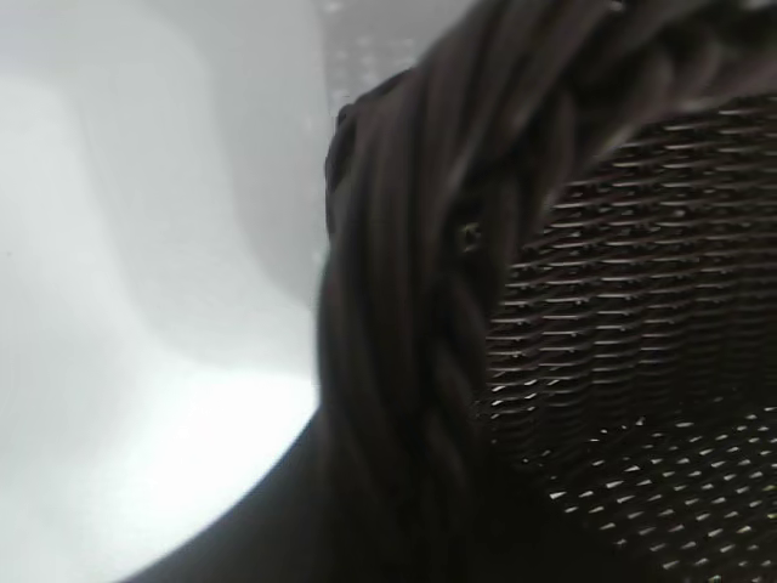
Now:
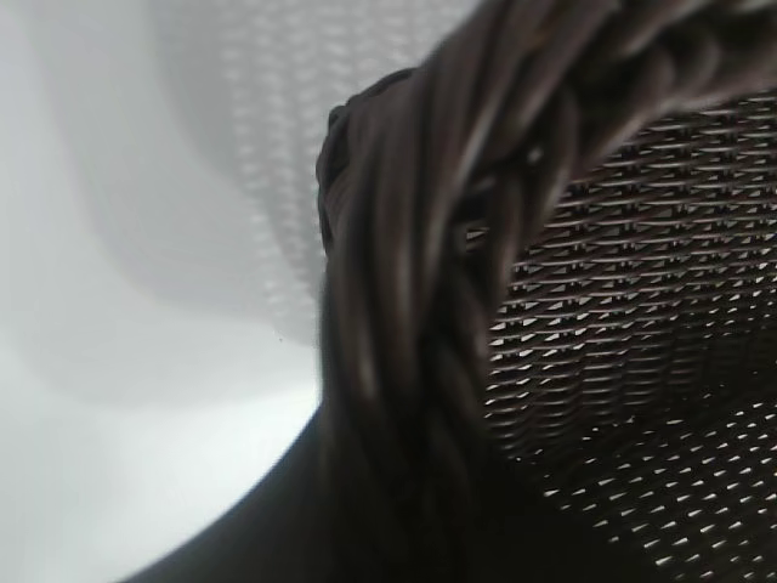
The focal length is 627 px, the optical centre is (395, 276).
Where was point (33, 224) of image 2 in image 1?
[140, 124]
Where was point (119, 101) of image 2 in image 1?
[280, 31]
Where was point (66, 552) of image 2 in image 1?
[27, 480]
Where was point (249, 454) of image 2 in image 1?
[253, 439]
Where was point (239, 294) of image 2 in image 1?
[313, 272]
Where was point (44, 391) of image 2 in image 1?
[77, 304]
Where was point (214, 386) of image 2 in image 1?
[248, 358]
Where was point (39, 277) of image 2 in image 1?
[123, 182]
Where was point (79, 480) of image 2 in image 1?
[73, 409]
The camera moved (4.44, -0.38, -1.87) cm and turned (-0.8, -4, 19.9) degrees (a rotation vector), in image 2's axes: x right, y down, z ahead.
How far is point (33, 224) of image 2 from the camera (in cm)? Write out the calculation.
Match in image 1: (140, 124)
Lens distortion: small
Corrected for the turn = (140, 124) rotated by (0.8, 4, -19.9) degrees = (152, 205)
Disparity in x = 152 − 33 = 119 px
Pixels from centre = 152 − 395 = -243 px
Depth = (focal length × move right − pixels from centre × move ahead) ÷ disparity = (627 × 4.44 − (-243) × (-1.87)) ÷ 119 = (2783.88 − 454.41) ÷ 119 = 2329.47 ÷ 119 = 19.6 cm
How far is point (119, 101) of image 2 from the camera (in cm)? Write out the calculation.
Match in image 1: (280, 31)
Lens distortion: small
Corrected for the turn = (280, 31) rotated by (0.8, 4, -19.9) degrees = (247, 71)
Disparity in x = 247 − 119 = 128 px
Pixels from centre = 247 − 395 = -148 px
Depth = (focal length × move right − pixels from centre × move ahead) ÷ disparity = (627 × 4.44 − (-148) × (-1.87)) ÷ 128 = (2783.88 − 276.76) ÷ 128 = 2507.12 ÷ 128 = 19.6 cm
